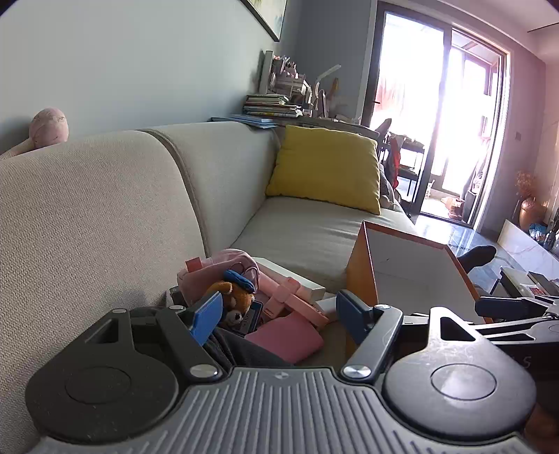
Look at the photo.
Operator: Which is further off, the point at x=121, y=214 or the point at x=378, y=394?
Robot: the point at x=121, y=214
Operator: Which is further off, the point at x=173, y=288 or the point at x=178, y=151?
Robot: the point at x=178, y=151
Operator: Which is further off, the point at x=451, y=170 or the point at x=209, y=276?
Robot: the point at x=451, y=170
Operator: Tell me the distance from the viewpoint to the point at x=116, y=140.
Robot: 12.8 inches
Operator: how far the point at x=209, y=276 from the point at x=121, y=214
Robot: 6.0 inches
